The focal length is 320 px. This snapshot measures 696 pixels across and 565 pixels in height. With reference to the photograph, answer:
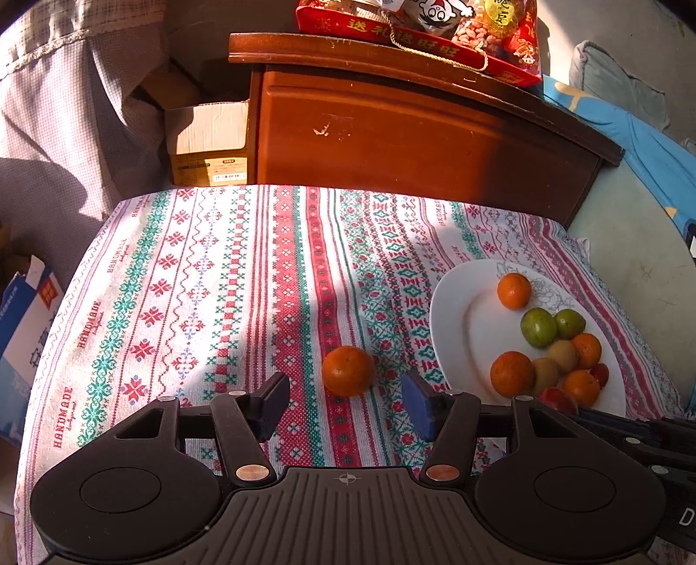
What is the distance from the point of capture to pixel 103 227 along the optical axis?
0.247m

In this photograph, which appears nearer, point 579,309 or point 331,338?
point 331,338

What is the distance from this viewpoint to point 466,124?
0.292m

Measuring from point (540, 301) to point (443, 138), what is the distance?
0.638 feet

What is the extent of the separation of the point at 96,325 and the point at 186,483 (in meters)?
0.195

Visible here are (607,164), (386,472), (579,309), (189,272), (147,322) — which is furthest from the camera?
(607,164)

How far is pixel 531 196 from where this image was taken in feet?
1.198

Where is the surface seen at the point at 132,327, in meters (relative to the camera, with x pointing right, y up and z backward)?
(-0.149, -0.019, -0.187)

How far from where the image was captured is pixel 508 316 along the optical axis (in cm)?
25.5

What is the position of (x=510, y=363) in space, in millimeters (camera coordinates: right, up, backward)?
(105, -41, -191)

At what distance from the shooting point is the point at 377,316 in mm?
231

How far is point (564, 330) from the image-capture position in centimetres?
23.4

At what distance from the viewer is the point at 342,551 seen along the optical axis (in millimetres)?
40

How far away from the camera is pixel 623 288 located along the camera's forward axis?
1.047ft

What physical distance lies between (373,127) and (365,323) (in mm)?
201

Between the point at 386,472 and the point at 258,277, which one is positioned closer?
the point at 386,472

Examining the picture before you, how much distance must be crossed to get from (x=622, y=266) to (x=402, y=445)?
0.389 meters

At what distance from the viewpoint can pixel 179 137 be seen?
14.65 inches

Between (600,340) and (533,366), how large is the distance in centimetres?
12.8

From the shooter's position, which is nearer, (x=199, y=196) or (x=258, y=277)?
(x=258, y=277)

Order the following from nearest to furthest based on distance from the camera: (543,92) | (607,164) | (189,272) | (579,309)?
(189,272)
(579,309)
(607,164)
(543,92)

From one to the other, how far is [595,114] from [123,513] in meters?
0.609

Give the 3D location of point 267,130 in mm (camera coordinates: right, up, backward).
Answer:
(-82, 169, -286)
